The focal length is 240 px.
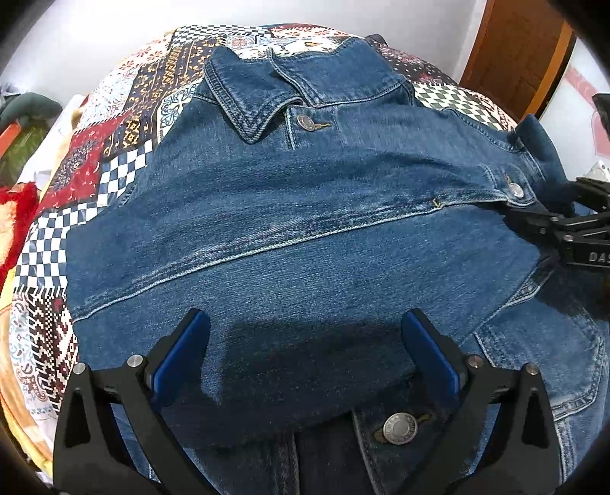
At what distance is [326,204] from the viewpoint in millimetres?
138

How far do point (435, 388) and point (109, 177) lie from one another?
33.2cm

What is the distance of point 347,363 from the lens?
96 millimetres

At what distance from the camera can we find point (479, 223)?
0.456 ft

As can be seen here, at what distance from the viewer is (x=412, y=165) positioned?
15.2cm

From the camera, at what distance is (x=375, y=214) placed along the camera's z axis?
0.136 m

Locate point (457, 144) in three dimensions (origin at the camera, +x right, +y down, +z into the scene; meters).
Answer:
(0.147, -0.098, 0.178)

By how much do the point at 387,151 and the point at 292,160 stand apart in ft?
0.237

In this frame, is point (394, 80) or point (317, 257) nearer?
point (317, 257)

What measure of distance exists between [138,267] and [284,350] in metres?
0.111

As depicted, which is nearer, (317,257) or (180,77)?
(317,257)

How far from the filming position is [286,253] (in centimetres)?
12.5

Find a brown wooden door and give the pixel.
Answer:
[511,53]

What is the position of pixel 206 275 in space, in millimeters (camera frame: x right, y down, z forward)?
(-55, 17, 121)

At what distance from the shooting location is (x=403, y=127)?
0.576 feet

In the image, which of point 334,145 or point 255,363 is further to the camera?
point 334,145

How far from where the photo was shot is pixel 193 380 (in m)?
0.093

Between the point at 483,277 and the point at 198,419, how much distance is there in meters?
0.180

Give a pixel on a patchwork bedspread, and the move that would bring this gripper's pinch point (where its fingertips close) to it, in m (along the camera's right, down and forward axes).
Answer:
(114,171), offset (-0.222, -0.121, 0.063)

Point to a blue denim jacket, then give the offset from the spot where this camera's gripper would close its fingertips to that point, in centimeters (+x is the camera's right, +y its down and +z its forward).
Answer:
[305, 213], offset (0.0, -5.3, 0.4)
